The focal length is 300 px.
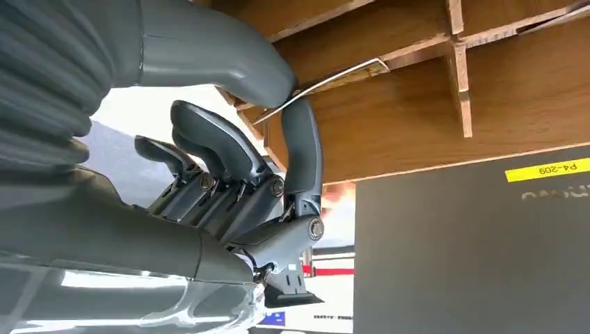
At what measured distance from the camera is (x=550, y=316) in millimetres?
208

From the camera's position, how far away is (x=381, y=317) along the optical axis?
10.19 inches

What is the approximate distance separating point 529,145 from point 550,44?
57 mm

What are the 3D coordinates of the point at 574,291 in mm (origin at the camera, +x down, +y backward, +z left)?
(86, -209, -195)

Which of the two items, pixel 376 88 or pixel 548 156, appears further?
pixel 548 156

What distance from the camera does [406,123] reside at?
0.163 m

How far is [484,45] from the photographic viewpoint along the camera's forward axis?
16.2 cm

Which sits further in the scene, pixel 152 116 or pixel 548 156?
pixel 152 116

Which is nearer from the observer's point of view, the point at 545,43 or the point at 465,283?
the point at 545,43

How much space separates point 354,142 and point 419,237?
158 millimetres

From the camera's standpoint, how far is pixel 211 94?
0.326m

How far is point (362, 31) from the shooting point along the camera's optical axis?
13.1 centimetres

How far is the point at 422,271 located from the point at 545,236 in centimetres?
9.7

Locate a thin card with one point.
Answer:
(327, 79)

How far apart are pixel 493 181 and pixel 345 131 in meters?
0.186

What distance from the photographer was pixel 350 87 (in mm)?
187

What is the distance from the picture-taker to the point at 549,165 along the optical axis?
0.852 ft

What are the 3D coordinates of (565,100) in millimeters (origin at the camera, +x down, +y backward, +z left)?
(-31, -136, -123)
